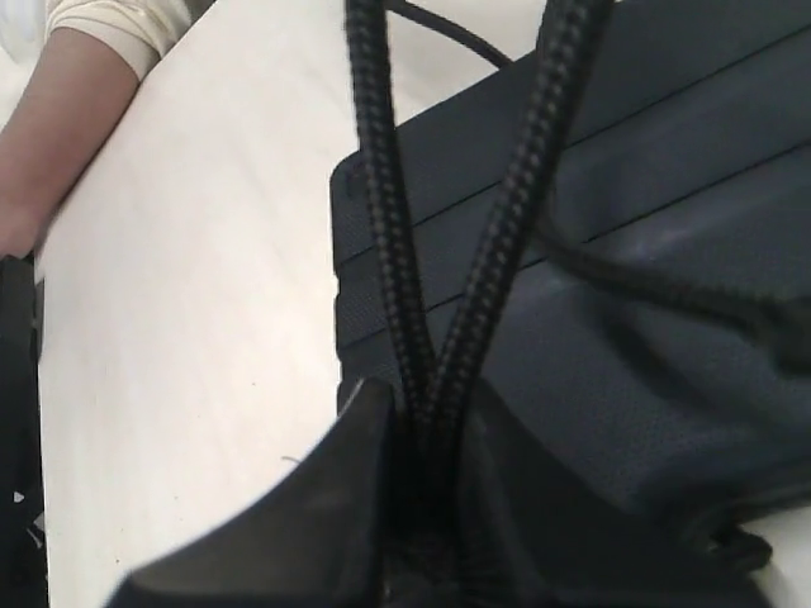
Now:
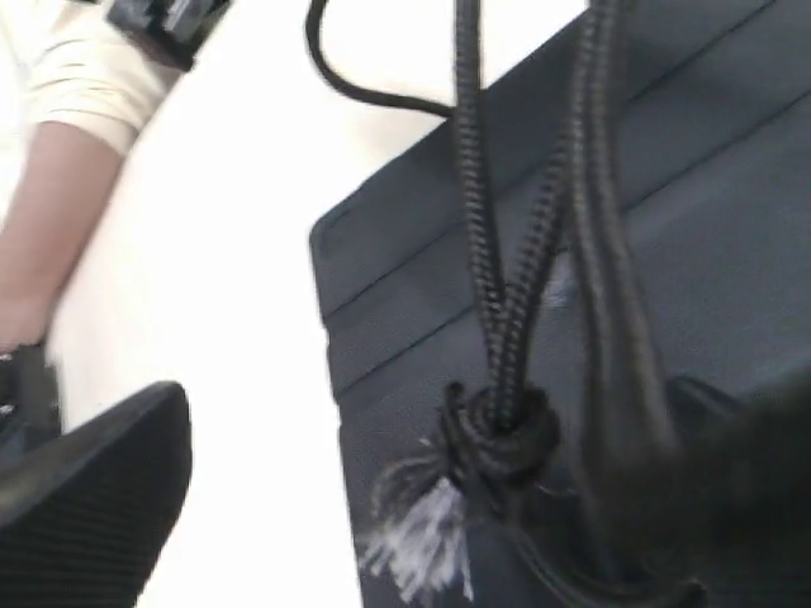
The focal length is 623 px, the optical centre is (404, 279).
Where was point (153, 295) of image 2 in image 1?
[152, 224]
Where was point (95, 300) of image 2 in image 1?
[91, 221]
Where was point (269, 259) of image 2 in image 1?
[279, 201]
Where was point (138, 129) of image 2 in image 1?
[161, 54]
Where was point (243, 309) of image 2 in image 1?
[245, 250]
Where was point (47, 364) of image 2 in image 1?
[36, 280]
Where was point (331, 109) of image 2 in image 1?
hidden
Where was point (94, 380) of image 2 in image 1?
[78, 302]
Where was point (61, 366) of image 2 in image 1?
[44, 284]
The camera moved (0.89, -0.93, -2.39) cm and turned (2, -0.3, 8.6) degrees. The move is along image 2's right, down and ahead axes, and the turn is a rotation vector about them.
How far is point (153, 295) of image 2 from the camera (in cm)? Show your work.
In image 1: (152, 224)
Lens distortion: small
Without the rotation = (152, 224) rotated by (-2, 0.3, -8.6) degrees = (152, 284)
Shift in y = 284 - 295 = -11 px
Pixels from centre = 284 - 279 = 5 px
Depth = (focal length × move down - pixels from centre × move ahead) / shift = (623 × (-0.93) - 5 × (-2.39)) / (-11) = (-579.39 - (-11.95)) / (-11) = -567.44 / (-11) = 51.6 cm
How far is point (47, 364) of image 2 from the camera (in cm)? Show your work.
In image 1: (36, 280)
Lens distortion: small
Without the rotation = (36, 280) rotated by (-2, 0.3, -8.6) degrees = (45, 356)
Shift in y = 356 - 364 = -8 px, too small to triangulate
Estimated depth ≈ 59.0 cm
